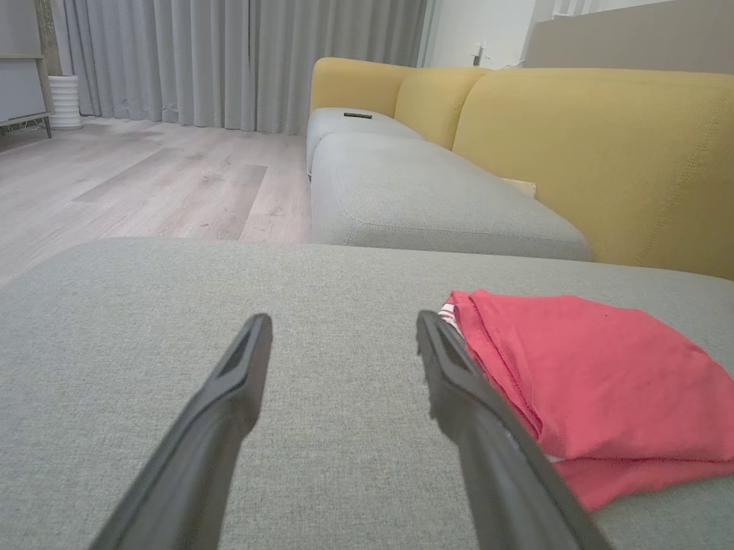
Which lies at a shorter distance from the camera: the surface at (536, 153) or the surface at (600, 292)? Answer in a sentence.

The surface at (600, 292) is nearer.

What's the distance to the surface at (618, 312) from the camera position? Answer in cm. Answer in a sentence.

That's 32.7 cm.

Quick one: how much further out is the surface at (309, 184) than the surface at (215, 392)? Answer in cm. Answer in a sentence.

Depth difference is 206.4 cm.

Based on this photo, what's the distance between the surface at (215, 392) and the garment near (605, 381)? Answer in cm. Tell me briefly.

Estimated: 27.2 cm.

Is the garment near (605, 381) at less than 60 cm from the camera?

Yes.

